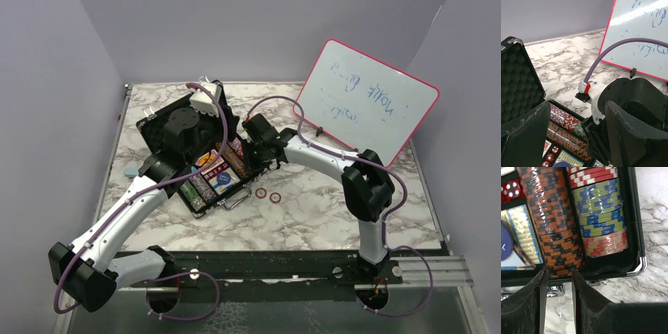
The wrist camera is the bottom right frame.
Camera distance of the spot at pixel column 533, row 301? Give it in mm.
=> Estimated at 83 mm.
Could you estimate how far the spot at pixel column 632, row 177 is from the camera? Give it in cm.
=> It's about 13.5 cm away.
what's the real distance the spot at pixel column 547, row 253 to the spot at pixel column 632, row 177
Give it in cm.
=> Just about 9.5 cm.
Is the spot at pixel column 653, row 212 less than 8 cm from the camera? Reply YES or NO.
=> NO
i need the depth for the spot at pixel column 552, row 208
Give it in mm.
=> Looks like 144 mm.
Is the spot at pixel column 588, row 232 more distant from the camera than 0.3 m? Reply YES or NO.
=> NO
